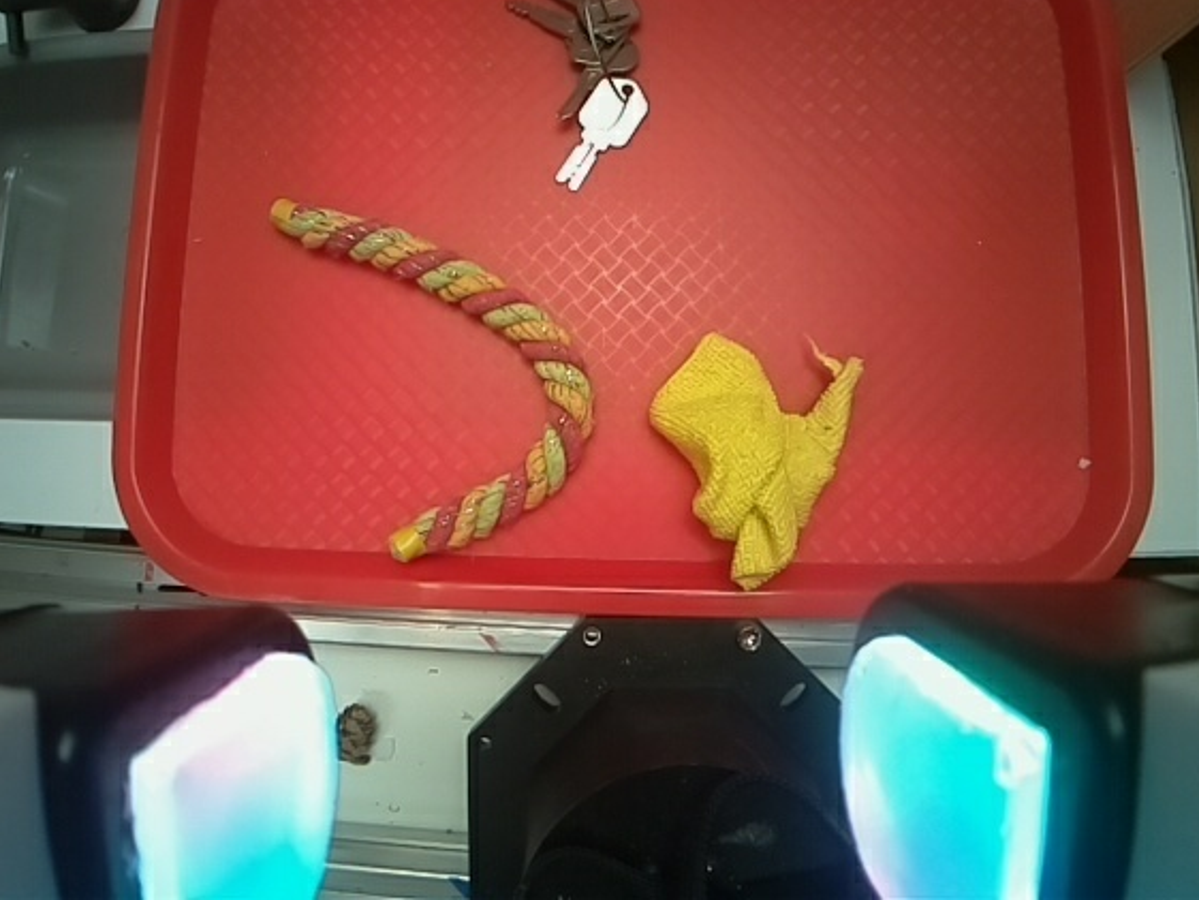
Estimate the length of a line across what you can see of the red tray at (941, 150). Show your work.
Real size ≈ 42.1 cm
Edges: (134, 241), (1140, 256)
Apparent size = sqrt((1140 - 134)^2 + (256 - 241)^2) = 1006 px
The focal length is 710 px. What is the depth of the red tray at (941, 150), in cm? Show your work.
Depth = focal length * real size / apparent size = 710 * 42.1 / 1006 = 29.7 cm
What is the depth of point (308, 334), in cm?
29.2
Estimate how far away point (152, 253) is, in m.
0.288
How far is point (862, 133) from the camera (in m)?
0.294
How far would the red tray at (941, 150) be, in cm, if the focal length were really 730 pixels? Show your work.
Depth = focal length * real size / apparent size = 730 * 42.1 / 1006 = 30.5 cm
